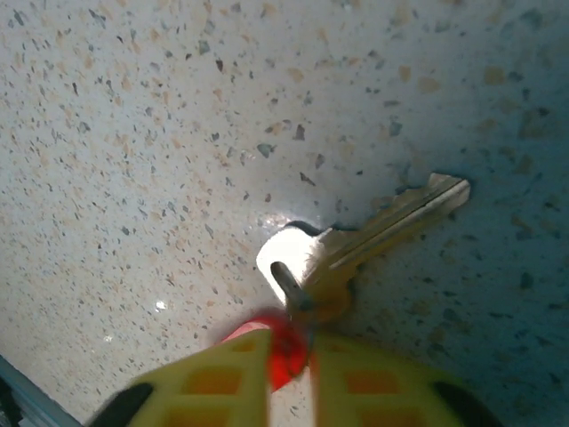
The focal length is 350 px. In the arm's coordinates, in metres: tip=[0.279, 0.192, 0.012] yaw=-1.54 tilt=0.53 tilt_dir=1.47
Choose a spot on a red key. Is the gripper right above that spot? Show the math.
Red key: at (283, 349)
Going straight down, the gripper lands at: (290, 346)
Offset right in the picture ≈ -0.002 m
Offset up in the picture ≈ 0.000 m
Picture right, in the arm's axes = (cos(yaw), sin(yaw)) = (cos(-1.54), sin(-1.54)) = (0.031, -1.000)
Picture up, in the arm's axes = (-sin(yaw), cos(yaw)) = (1.000, 0.031)
Move = offset right × picture right + offset up × picture up = -0.002 × (0.031, -1.000) + 0.000 × (1.000, 0.031) = (0.000, 0.002) m
Goal = tip + move = (0.279, 0.192) + (0.000, 0.002) = (0.279, 0.194) m
Distance to move = √(0.000² + 0.002²) = 0.002 m
Lined up (within 0.02 m)? 0.002 < 0.02, so yes
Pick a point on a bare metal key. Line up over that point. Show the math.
Bare metal key: at (391, 222)
Going straight down, the gripper lands at: (290, 346)
Offset right in the picture ≈ 0.022 m
Offset up in the picture ≈ 0.040 m
Picture right, in the arm's axes = (cos(yaw), sin(yaw)) = (cos(-1.54), sin(-1.54)) = (0.031, -1.000)
Picture up, in the arm's axes = (-sin(yaw), cos(yaw)) = (1.000, 0.031)
Move = offset right × picture right + offset up × picture up = 0.022 × (0.031, -1.000) + 0.040 × (1.000, 0.031) = (0.041, -0.021) m
Goal = tip + move = (0.279, 0.192) + (0.041, -0.021) = (0.320, 0.171) m
Distance to move = √(0.041² + (-0.021)²) = 0.046 m
Lined up to begin with (within 0.02 m)? 0.046 ≥ 0.02, so no
